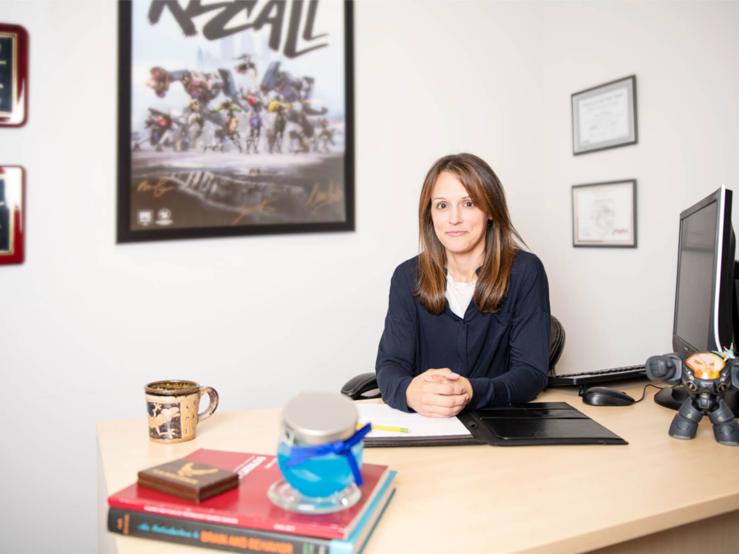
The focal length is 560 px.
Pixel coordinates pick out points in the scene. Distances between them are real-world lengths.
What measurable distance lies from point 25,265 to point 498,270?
65.1 inches

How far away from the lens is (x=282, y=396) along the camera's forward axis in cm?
247

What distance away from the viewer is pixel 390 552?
730mm

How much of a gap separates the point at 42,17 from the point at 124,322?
3.75ft

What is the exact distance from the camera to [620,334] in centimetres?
247

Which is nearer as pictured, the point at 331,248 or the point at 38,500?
the point at 38,500

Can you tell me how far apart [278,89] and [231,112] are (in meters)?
0.23

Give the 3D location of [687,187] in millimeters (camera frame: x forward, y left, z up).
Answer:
(2136, -1189, 336)

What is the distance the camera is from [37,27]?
1.99m

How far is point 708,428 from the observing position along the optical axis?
124cm

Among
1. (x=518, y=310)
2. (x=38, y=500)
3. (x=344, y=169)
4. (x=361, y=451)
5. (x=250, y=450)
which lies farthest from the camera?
(x=344, y=169)

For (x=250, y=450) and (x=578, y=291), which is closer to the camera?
(x=250, y=450)

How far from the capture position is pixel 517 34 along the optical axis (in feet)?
9.62

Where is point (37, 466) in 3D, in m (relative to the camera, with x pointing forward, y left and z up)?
(2.03, 1.21, -0.69)

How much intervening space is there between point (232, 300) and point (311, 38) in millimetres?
1187

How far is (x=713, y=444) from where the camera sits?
114cm

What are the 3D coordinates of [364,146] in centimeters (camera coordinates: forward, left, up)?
(259, 2, 60)

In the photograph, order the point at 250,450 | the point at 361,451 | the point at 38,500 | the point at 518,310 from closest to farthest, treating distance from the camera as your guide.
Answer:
1. the point at 361,451
2. the point at 250,450
3. the point at 518,310
4. the point at 38,500

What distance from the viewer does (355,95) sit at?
257cm

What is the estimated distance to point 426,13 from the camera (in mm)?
2725

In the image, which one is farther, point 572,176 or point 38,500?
point 572,176

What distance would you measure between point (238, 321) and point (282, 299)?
0.69ft

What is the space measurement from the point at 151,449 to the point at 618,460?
89 centimetres
